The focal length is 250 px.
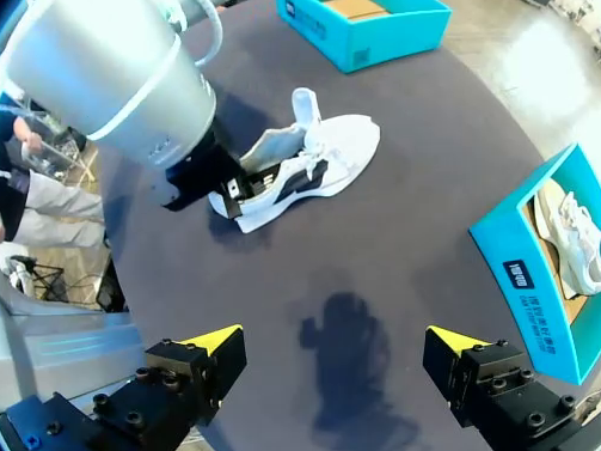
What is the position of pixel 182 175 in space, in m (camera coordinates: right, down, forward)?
(-0.117, -0.050, 0.225)

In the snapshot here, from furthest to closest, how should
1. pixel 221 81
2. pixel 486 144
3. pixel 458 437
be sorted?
pixel 221 81
pixel 486 144
pixel 458 437

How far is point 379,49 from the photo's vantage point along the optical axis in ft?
1.408

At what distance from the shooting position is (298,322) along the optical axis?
37.6cm

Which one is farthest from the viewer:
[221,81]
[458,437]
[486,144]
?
[221,81]

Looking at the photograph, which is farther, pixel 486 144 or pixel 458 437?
pixel 486 144

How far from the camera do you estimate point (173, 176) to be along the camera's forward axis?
0.729 ft

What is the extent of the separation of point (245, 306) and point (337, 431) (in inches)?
10.71

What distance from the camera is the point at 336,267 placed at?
1.273ft

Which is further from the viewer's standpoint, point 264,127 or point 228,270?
point 264,127

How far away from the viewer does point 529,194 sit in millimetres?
238

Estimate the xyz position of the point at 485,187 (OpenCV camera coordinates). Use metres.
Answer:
(0.352, -0.080, 0.385)

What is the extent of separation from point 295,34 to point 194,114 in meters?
0.559

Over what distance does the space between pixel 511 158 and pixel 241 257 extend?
59.0 centimetres

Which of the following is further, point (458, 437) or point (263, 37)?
point (263, 37)

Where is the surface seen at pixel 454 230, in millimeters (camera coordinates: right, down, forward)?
(265, 6, 376)

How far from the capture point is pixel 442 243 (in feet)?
1.227

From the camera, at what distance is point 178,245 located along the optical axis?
1.409ft

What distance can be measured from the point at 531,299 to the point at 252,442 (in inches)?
21.67

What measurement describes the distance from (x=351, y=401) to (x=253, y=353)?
0.595 feet

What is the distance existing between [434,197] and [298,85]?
0.359 metres

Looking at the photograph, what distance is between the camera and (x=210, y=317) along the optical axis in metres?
0.394

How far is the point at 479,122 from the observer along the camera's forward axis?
41.7 centimetres
